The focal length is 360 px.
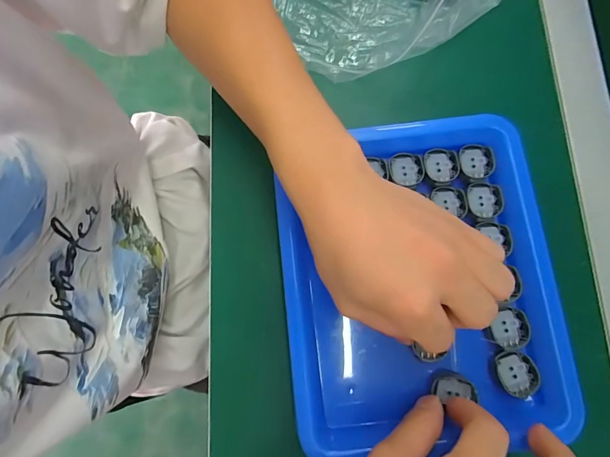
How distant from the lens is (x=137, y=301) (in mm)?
313

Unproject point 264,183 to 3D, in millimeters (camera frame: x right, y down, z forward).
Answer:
(-30, -34, 273)

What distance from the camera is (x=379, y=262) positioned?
7.03 inches

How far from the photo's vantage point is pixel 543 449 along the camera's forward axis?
0.651 ft

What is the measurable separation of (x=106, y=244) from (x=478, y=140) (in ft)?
1.007

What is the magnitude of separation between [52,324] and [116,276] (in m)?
0.070

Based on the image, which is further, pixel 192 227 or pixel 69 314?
pixel 192 227

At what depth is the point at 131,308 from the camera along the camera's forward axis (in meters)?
0.309

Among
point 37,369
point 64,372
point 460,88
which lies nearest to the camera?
point 37,369

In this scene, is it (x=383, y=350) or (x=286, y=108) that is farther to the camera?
(x=383, y=350)

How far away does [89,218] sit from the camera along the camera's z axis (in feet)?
0.884

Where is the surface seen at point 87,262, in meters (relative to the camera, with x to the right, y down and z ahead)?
(-0.169, 0.027, 0.281)

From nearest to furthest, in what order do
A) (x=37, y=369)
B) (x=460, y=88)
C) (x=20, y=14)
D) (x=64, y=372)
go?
(x=20, y=14)
(x=37, y=369)
(x=64, y=372)
(x=460, y=88)

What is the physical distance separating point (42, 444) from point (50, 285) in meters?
0.101

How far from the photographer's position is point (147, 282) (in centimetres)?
32.3

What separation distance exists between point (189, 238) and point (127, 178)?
0.089 m

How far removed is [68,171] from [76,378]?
151 millimetres

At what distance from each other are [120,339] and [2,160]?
167mm

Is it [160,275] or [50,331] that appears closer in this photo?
[50,331]

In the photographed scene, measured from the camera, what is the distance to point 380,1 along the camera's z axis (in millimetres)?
324

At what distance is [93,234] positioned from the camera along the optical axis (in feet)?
0.934

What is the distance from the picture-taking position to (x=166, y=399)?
89.7 cm

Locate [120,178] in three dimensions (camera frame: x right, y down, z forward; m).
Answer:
(-0.160, -0.044, 0.313)
